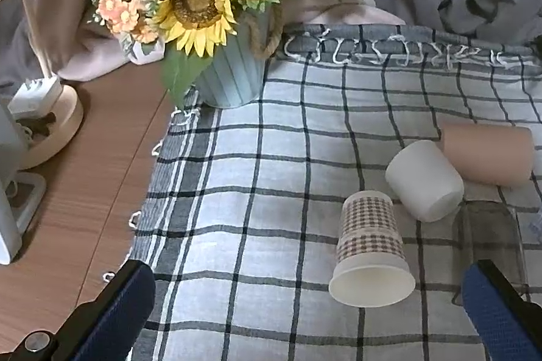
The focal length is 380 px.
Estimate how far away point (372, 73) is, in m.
0.567
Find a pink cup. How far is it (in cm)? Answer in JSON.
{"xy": [488, 154], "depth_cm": 37.8}
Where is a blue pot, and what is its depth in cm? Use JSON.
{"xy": [233, 73], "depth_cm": 46.8}
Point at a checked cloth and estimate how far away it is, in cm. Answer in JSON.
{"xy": [251, 352], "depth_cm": 29.5}
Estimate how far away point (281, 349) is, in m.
0.296
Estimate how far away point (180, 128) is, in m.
0.493
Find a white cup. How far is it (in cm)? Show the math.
Pixel: (422, 180)
Edges: (401, 150), (449, 214)
Size in the image = sqrt((449 - 401)^2 + (214 - 150)^2) = 80 px
Actual size ≈ 8.2 cm
Distance = focal length * actual size / size in the image = 380 * 8.2 / 80 = 38.9 cm
